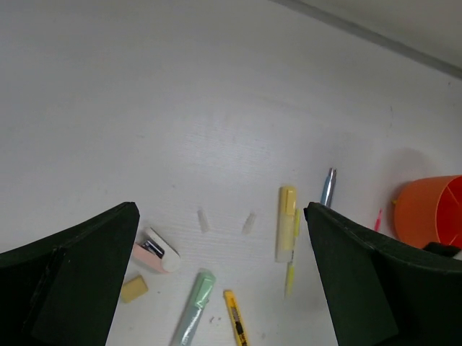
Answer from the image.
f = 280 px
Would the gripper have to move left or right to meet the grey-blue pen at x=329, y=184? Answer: right
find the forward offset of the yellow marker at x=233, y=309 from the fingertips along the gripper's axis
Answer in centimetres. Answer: 2.6 cm
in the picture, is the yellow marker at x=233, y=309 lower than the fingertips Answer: yes
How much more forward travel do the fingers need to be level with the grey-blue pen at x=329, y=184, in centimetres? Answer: 20.7 cm
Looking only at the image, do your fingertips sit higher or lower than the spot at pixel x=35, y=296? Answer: higher
